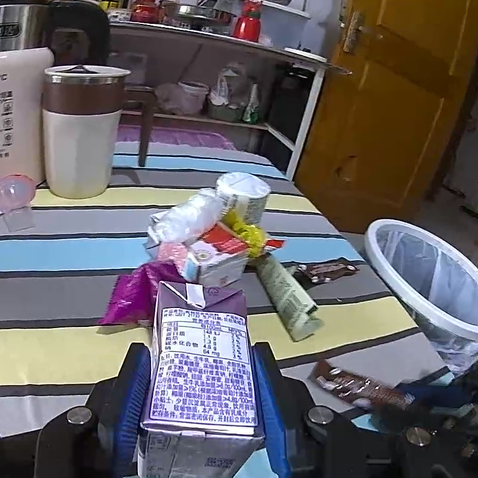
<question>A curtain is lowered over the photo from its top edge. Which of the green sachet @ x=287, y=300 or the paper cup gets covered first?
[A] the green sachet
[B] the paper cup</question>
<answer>[B] the paper cup</answer>
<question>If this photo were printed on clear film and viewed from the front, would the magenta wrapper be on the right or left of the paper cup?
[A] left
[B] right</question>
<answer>[A] left</answer>
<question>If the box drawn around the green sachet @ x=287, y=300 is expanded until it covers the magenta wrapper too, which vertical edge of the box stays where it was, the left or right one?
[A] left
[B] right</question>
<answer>[B] right</answer>
